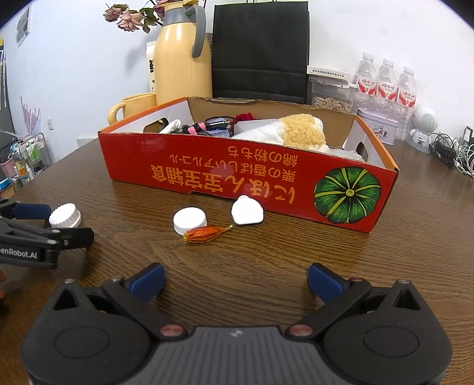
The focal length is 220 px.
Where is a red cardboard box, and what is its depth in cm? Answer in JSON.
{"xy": [237, 175], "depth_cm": 19.6}
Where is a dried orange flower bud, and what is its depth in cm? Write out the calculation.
Position in the image: (204, 232)
Opposite edges: (183, 239), (229, 229)
Size in the image = √((229 - 183)² + (239 - 229)²) = 47 px
Physical size ≈ 4.0 cm
Distance from the camera = focal length · physical size / size in the image = 220 · 4.0 / 47 = 18.7 cm
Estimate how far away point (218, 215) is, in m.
0.209
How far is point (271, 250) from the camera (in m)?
0.176
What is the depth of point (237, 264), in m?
0.165
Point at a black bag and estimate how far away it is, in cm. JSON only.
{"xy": [261, 50], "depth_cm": 43.3}
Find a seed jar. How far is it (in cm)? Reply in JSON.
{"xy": [330, 92], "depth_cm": 42.7}
